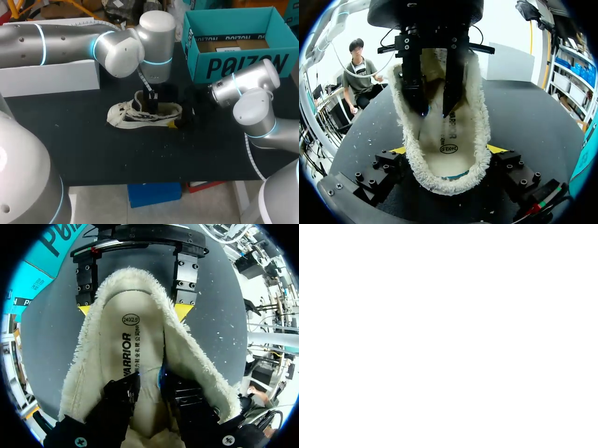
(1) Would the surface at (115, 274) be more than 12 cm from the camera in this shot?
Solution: no
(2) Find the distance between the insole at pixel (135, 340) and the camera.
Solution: ~10.0 cm
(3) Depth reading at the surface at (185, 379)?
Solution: ~8.0 cm
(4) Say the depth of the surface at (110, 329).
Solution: ~9.5 cm
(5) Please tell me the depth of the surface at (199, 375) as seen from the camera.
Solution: ~6.6 cm
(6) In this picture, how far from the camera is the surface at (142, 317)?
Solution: ~9.6 cm
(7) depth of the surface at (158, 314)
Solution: ~9.8 cm
